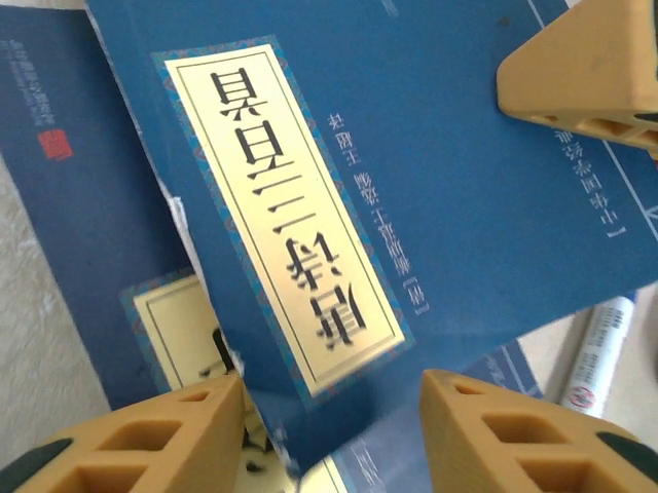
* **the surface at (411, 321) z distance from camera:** 103 millimeters
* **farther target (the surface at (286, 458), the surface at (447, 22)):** the surface at (447, 22)
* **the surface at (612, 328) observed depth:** 170 millimeters
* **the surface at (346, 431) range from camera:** 93 millimeters
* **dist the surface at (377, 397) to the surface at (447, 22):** 112 millimeters
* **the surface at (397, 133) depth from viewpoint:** 112 millimeters
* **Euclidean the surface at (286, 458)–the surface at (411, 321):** 44 millimeters
